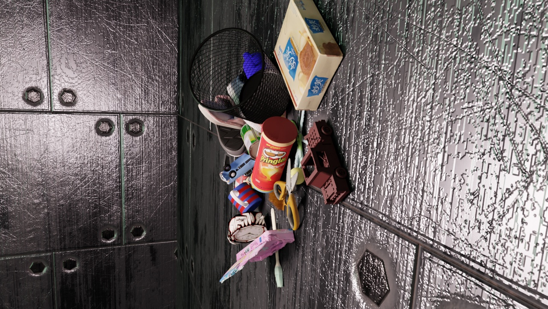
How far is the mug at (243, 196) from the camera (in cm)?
119.5
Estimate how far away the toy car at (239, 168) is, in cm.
118.5
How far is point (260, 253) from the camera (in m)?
1.016
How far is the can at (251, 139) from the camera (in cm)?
115.3
